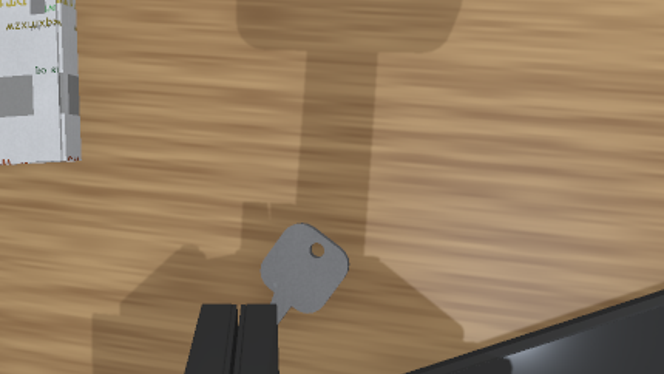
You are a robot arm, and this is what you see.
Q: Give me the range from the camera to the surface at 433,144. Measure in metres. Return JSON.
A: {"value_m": 0.188}
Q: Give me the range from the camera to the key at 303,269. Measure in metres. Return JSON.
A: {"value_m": 0.190}
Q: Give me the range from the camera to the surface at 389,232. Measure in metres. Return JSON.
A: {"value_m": 0.190}
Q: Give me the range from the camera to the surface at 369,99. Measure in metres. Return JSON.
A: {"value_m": 0.190}
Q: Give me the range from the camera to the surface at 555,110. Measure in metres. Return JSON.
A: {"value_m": 0.183}
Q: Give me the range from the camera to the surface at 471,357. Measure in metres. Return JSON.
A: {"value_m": 0.181}
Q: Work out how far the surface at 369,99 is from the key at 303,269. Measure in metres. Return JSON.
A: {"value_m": 0.048}
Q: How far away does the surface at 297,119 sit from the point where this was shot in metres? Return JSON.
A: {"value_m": 0.193}
